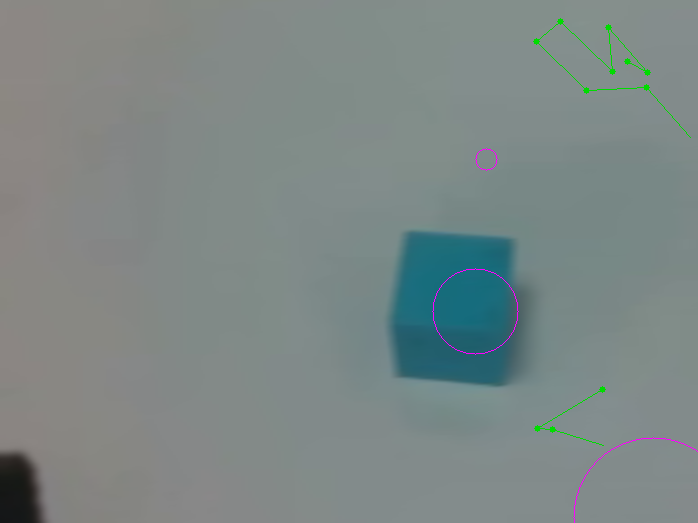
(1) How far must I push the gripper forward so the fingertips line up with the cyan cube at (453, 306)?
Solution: That'd be 25.4 cm.
